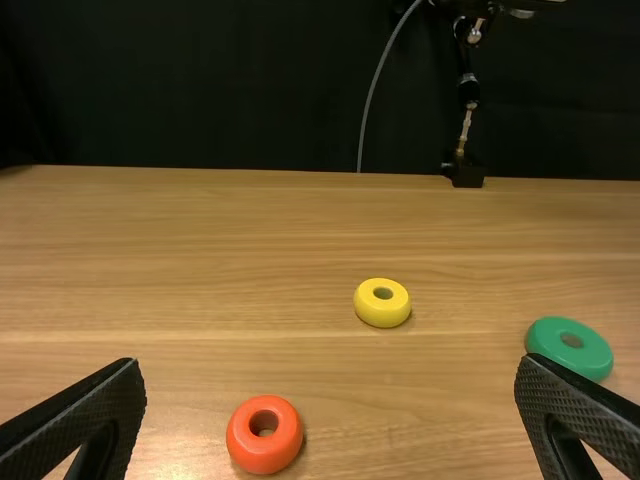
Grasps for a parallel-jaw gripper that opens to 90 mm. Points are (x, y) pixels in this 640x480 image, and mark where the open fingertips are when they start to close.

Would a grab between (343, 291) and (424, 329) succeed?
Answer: Yes

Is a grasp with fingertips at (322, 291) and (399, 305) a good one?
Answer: No

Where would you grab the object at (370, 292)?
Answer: [[340, 301], [421, 317]]

